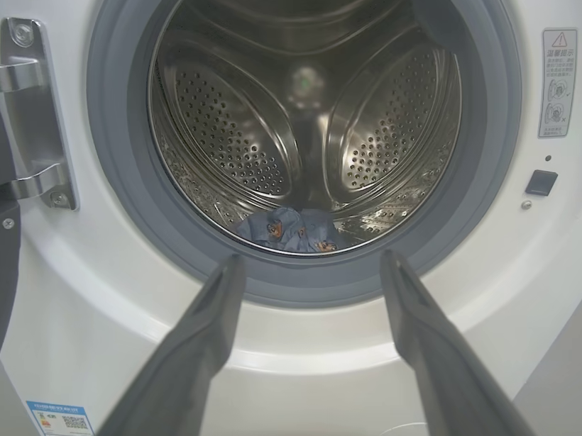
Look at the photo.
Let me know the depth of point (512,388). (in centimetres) 38.4
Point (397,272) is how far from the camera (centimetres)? 9.1
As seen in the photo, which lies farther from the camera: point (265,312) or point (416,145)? point (416,145)
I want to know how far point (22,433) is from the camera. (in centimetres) 48.8
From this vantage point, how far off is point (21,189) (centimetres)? 25.5
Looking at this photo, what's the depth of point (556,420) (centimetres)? 56.4
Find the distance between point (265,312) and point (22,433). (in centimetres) 42.0
